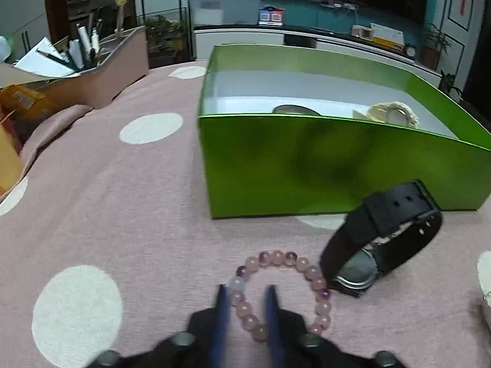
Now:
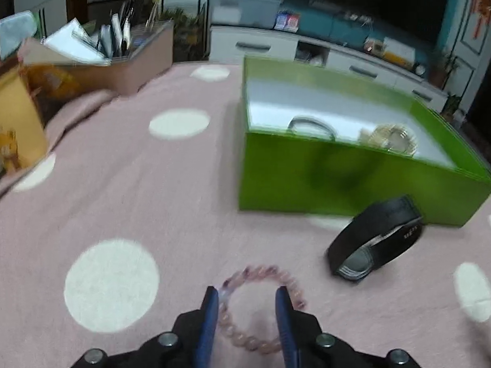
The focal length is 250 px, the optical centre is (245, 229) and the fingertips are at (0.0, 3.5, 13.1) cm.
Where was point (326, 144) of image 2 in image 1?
[310, 124]
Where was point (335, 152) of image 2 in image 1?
[323, 133]
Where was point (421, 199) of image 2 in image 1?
[430, 183]
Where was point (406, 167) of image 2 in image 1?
[409, 146]
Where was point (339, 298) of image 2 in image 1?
[338, 317]
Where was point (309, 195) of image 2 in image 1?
[296, 192]
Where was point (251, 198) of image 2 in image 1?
[224, 202]
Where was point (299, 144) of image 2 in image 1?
[277, 127]
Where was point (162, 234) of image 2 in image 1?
[127, 254]
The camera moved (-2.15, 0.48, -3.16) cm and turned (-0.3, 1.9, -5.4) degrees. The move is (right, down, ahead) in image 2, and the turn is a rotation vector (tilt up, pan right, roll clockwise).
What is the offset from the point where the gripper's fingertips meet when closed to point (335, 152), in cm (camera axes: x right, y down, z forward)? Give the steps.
In image 1: (323, 133)
Lens distortion: too large to triangulate
Depth ≈ 14.7 cm
Right of the camera ≈ 5.8 cm
Down from the camera ≈ -5.0 cm
From the fingertips = (right, down, depth) − fingertips = (5.8, -5.0, 14.7) − (0.0, 3.5, 13.1) = (5.8, -8.5, 1.6) cm
If I closed now, would that point be between the fingertips? no
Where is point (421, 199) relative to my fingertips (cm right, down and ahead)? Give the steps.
In image 1: (430, 183)
Lens distortion: too large to triangulate
Depth ≈ 18.1 cm
Right of the camera ≈ 15.8 cm
Down from the camera ≈ -2.7 cm
From the fingertips = (right, down, depth) − fingertips = (15.8, -2.7, 18.1) − (0.0, 3.5, 13.1) = (15.8, -6.2, 5.0) cm
If I closed now, would that point be between the fingertips? no
